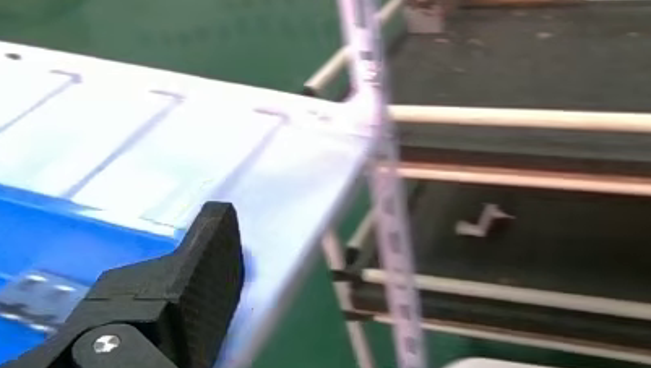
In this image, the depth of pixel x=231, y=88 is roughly 0.724m.
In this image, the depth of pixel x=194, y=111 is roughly 0.694m.
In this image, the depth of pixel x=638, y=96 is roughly 1.138m.
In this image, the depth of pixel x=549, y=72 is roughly 1.288m.
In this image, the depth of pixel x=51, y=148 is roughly 0.658m.
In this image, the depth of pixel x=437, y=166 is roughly 1.221m.
